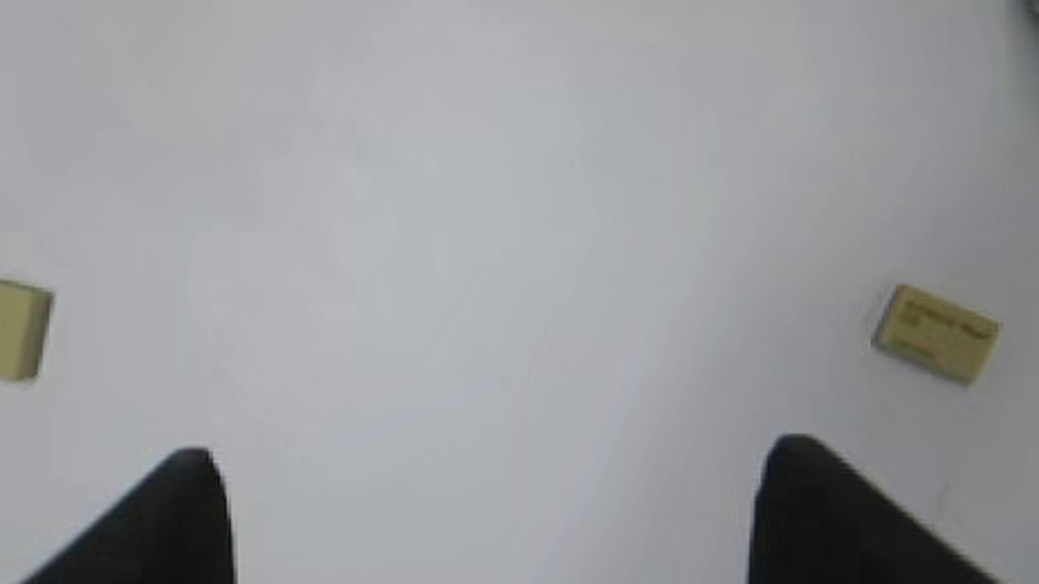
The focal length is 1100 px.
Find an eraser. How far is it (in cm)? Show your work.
Position in the image: (936, 333)
Endpoints: (883, 314), (991, 358)
Apparent size = √((991 − 883)² + (358 − 314)²) = 117 px
Actual size ≈ 3.5 cm
Depth = focal length × actual size / apparent size = 1100 × 3.5 / 117 = 32.9 cm
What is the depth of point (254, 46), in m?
0.371
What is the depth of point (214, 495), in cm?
11.3
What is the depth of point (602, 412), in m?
0.367
